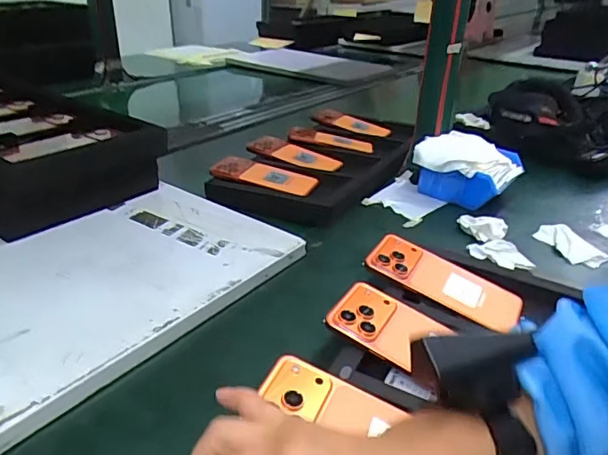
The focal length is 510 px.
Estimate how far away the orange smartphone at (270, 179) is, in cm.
81.0
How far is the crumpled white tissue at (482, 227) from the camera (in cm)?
70.0
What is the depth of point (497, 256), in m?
0.650
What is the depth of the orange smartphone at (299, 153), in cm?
90.5
